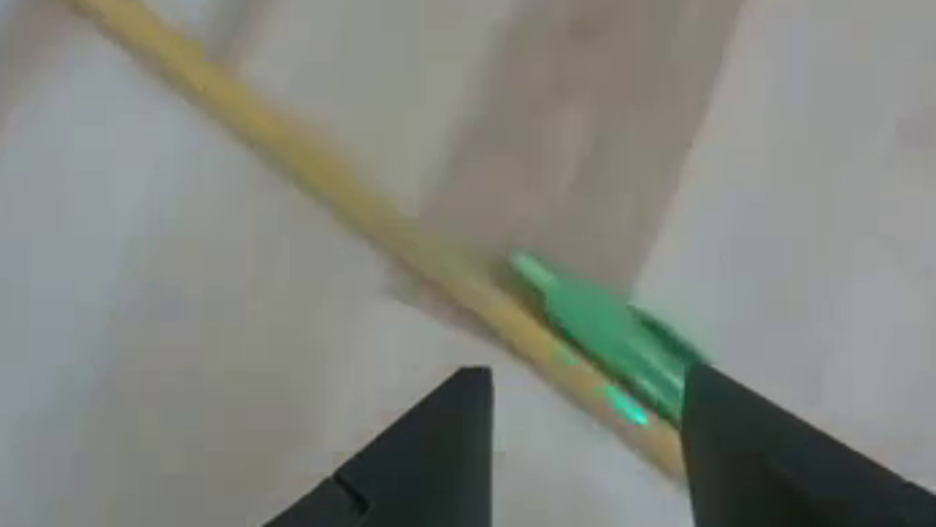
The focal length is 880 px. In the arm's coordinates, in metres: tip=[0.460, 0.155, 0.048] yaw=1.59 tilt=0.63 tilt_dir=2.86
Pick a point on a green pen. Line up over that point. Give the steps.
Green pen: at (601, 339)
Spot straight below the gripper: (494, 423)
Offset right in the image ~ 0.019 m
Offset up in the image ~ 0.016 m
Image right, in the arm's axes = (cos(yaw), sin(yaw)) = (cos(1.59), sin(1.59)) = (-0.019, 1.000)
Image up, in the arm's axes = (-sin(yaw), cos(yaw)) = (-1.000, -0.019)
Move = offset right * image right + offset up * image up = 0.019 * (-0.019, 1.000) + 0.016 * (-1.000, -0.019) = (-0.016, 0.019) m
New position = tip + move = (0.460, 0.155) + (-0.016, 0.019) = (0.444, 0.174) m
Length of the move = sqrt((-0.016)**2 + 0.019**2) = 0.025 m
Already lined up (within 0.02 m)? 0.025 >= 0.02, so no
